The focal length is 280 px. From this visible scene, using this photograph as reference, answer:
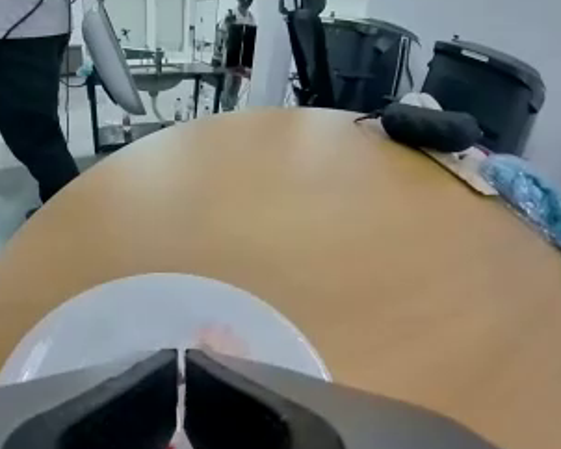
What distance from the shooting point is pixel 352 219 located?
26.4 cm

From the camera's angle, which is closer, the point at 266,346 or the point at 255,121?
the point at 266,346

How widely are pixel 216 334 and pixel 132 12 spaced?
557.8 centimetres

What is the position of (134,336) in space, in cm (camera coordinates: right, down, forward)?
(-6.7, 5.6, 11.8)

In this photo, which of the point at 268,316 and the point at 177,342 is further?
the point at 268,316

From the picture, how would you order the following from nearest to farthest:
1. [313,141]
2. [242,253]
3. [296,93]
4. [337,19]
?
[242,253]
[313,141]
[296,93]
[337,19]

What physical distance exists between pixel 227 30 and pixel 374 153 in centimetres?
267.2

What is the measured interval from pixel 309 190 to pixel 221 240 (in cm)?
12.2

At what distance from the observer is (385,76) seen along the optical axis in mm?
1632

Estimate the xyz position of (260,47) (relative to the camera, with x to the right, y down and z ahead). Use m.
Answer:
(-0.078, -1.347, 1.950)

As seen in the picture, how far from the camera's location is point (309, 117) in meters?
0.501

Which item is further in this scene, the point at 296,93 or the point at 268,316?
the point at 296,93

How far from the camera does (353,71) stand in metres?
1.588

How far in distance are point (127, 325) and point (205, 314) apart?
0.134 ft

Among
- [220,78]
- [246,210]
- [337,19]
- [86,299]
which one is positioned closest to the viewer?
[86,299]

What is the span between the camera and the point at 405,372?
0.156 meters

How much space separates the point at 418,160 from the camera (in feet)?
1.461

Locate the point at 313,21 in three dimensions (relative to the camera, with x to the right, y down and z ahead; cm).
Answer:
(15.5, -69.9, 88.2)

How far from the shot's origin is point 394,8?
1.891 metres

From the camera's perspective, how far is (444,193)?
14.54 inches

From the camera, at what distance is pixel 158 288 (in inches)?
5.50

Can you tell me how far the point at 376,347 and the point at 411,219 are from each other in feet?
0.548

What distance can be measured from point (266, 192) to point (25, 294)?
21.3 cm
